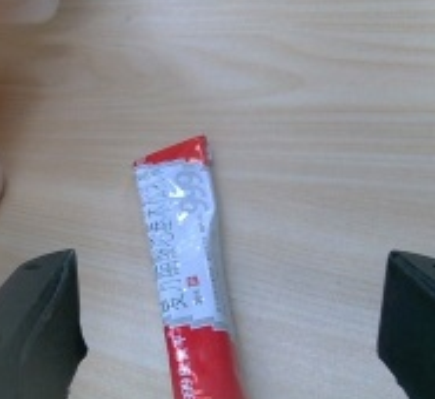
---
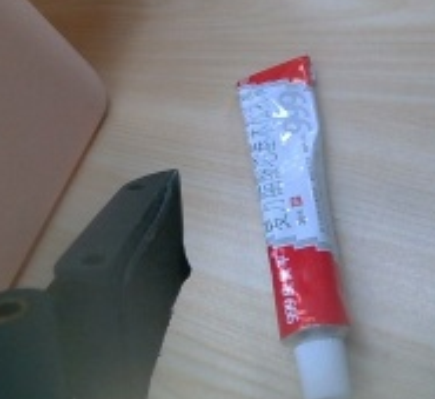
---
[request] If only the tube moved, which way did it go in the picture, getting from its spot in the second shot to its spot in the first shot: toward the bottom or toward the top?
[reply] Toward the bottom.
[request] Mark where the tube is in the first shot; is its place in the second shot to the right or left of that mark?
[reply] Right.
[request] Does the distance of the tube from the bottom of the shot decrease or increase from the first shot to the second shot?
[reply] Increase.
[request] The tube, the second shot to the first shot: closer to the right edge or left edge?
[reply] Left edge.
